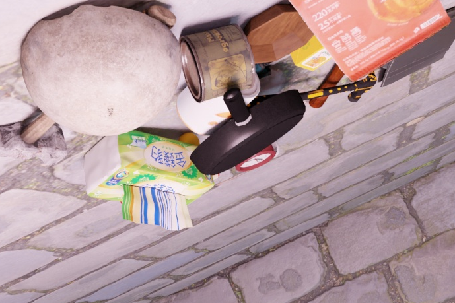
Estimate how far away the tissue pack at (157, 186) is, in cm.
99.4
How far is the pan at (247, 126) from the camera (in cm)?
89.4
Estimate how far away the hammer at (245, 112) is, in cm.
106.4
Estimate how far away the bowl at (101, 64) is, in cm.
67.8
